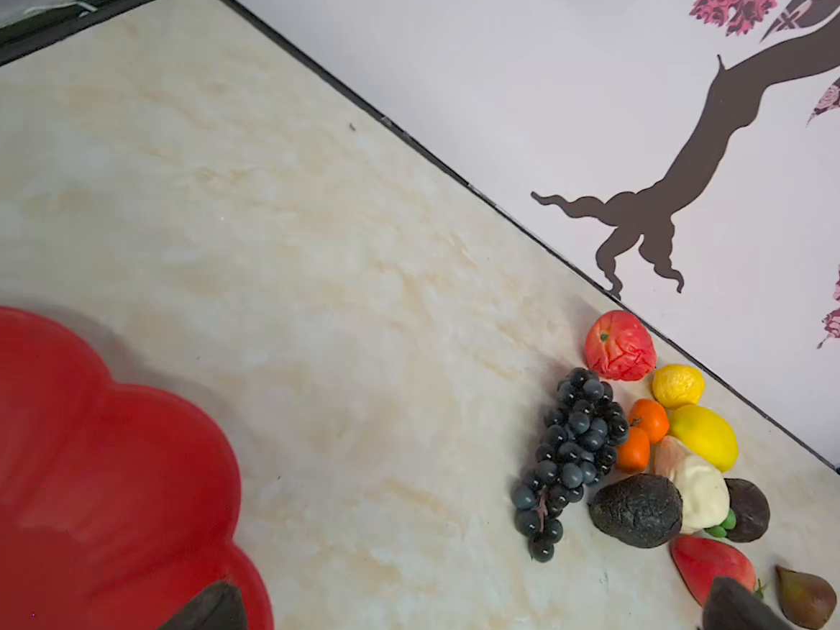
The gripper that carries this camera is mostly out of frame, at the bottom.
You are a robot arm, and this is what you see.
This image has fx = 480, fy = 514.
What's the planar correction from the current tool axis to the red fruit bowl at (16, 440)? Left 20.9 centimetres / down 5.3 centimetres.
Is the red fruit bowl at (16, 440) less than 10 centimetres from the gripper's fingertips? No.
